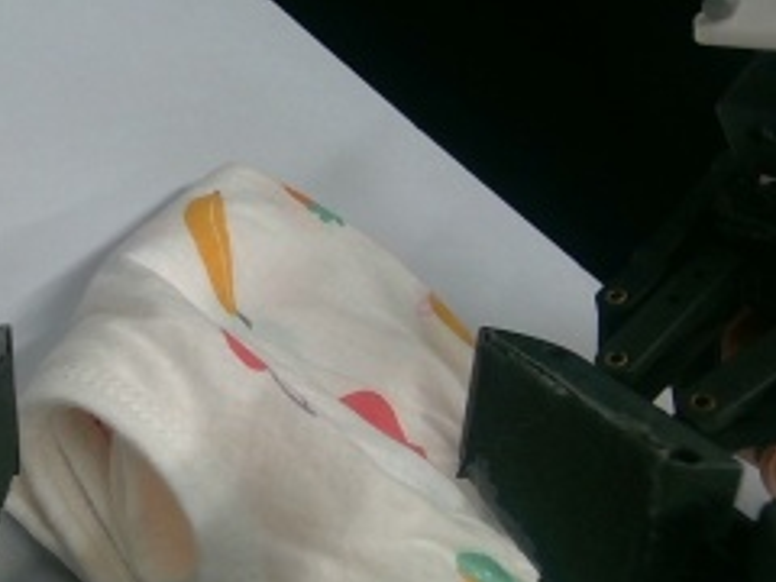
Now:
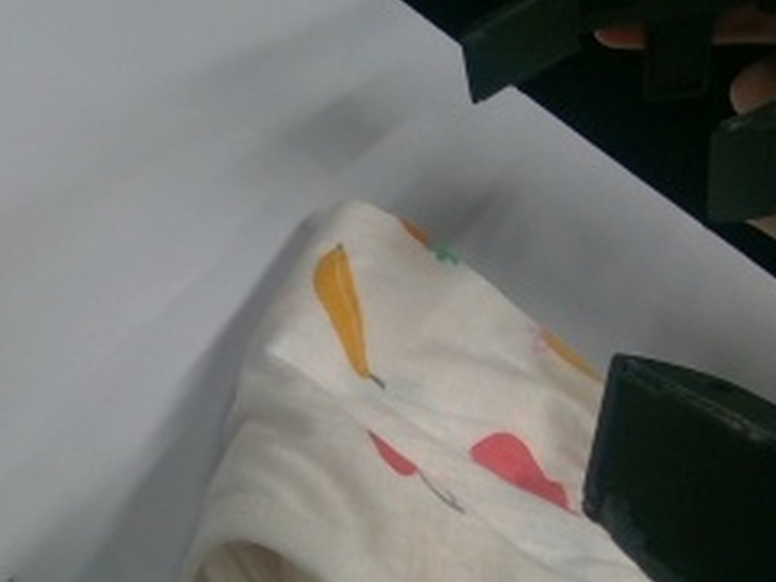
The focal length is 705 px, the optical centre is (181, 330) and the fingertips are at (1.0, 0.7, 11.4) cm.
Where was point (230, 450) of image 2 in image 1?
[68, 335]
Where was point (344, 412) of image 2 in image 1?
[195, 309]
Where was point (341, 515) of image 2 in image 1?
[178, 394]
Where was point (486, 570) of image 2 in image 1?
[333, 472]
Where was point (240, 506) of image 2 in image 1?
[68, 372]
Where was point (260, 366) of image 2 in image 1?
[114, 268]
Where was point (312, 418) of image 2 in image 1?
[157, 304]
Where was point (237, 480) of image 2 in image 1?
[71, 351]
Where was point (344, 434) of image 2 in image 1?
[191, 322]
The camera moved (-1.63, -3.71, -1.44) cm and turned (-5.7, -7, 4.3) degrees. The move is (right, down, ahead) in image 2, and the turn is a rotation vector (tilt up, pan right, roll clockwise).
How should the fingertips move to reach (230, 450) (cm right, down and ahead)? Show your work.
Same point in image 1: (68, 335)
Lens distortion: small
Corrected for the turn = (68, 335) rotated by (5.7, 7, -4.3) degrees = (153, 270)
Parallax in y = 270 - 450 = -180 px
Pixels from centre = 270 - 330 = -60 px
Depth = (focal length × move down - pixels from centre × move ahead) / parallax = (705 × (-3.71) - (-60) × (-1.44)) / (-180) = (-2615.55 - 86.4) / (-180) = -2701.95 / (-180) = 15.0 cm
Right of the camera = (x - centre x) × depth / focal length = (230 - 181) × 15.0 / 705 = 1.0 cm
Down from the camera = (y - centre y) × depth / focal length = (450 - 330) × 15.0 / 705 = 2.6 cm
From the fingertips = (right, down, depth) - fingertips = (1.0, 2.6, 15.0) - (1.0, 0.7, 11.4) = (0.0, 1.9, 3.6) cm
Between the fingers? no
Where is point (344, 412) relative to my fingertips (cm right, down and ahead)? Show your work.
Same point in image 1: (195, 309)
Lens distortion: small
Corrected for the turn = (195, 309) rotated by (5.7, 7, -4.3) degrees = (278, 233)
Parallax in y = 233 - 412 = -179 px
Pixels from centre = 233 - 330 = -97 px
Depth = (focal length × move down - pixels from centre × move ahead) / parallax = (705 × (-3.71) - (-97) × (-1.44)) / (-179) = (-2615.55 - 139.68) / (-179) = -2755.23 / (-179) = 15.4 cm
Right of the camera = (x - centre x) × depth / focal length = (344 - 181) × 15.4 / 705 = 3.6 cm
Down from the camera = (y - centre y) × depth / focal length = (412 - 330) × 15.4 / 705 = 1.8 cm
From the fingertips = (right, down, depth) - fingertips = (3.6, 1.8, 15.4) - (1.0, 0.7, 11.4) = (2.6, 1.1, 4.0) cm
Between the fingers? no
